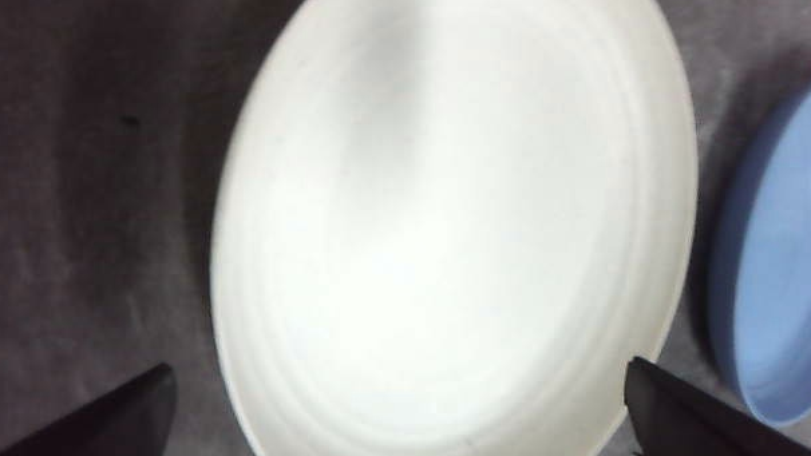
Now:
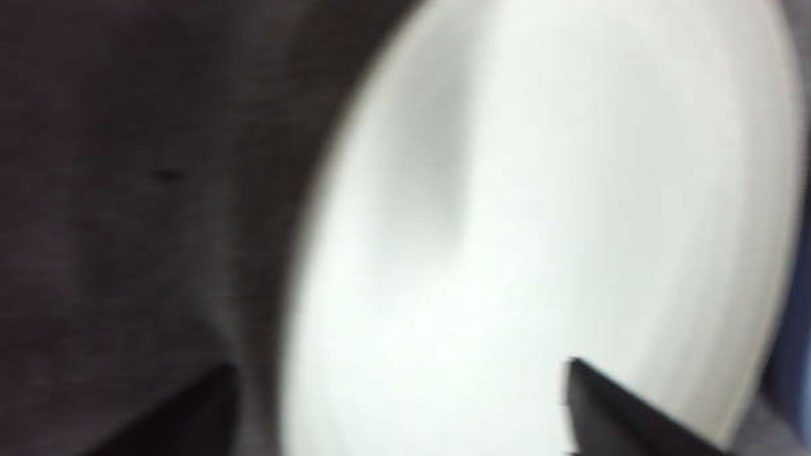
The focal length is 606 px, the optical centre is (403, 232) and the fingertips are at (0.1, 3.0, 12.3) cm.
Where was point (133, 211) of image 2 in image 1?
[103, 148]
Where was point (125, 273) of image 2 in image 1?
[97, 196]
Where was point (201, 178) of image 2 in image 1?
[157, 124]
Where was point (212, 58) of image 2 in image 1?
[165, 33]
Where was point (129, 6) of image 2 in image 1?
out of view
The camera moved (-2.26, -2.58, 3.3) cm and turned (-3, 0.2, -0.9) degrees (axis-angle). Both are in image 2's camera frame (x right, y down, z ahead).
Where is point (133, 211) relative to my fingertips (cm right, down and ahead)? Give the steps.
Match in image 1: (103, 148)
Lens distortion: small
Without the rotation = (103, 148) rotated by (3, -0.2, 0.9) degrees = (99, 110)
Shift in y = 110 - 211 = -101 px
Pixels from centre = 110 - 232 = -122 px
Depth = (focal length * move down - pixels from centre * move ahead) / shift = (606 * (-2.58) - (-122) * 3.3) / (-101) = (-1563.48 - (-402.6)) / (-101) = -1160.88 / (-101) = 11.5 cm
Right of the camera = (x - centre x) * depth / focal length = (133 - 403) * 11.5 / 606 = -5.1 cm
Down from the camera = (y - centre y) * depth / focal length = (211 - 232) * 11.5 / 606 = -0.4 cm
Offset = (right, down, depth) - fingertips = (-5.1, -0.4, 11.5) - (0.1, 3.0, 12.3) = (-5.2, -3.4, -0.8) cm
Between the fingers? no
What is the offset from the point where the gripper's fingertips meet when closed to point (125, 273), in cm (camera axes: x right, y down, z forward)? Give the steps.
Match in image 1: (97, 196)
Lens distortion: small
Without the rotation = (97, 196) rotated by (3, -0.2, 0.9) degrees = (94, 159)
Shift in y = 159 - 273 = -114 px
Pixels from centre = 159 - 232 = -73 px
Depth = (focal length * move down - pixels from centre * move ahead) / shift = (606 * (-2.58) - (-73) * 3.3) / (-114) = (-1563.48 - (-240.9)) / (-114) = -1322.58 / (-114) = 11.6 cm
Right of the camera = (x - centre x) * depth / focal length = (125 - 403) * 11.6 / 606 = -5.3 cm
Down from the camera = (y - centre y) * depth / focal length = (273 - 232) * 11.6 / 606 = 0.8 cm
Offset = (right, down, depth) - fingertips = (-5.3, 0.8, 11.6) - (0.1, 3.0, 12.3) = (-5.4, -2.2, -0.7) cm
Between the fingers? no
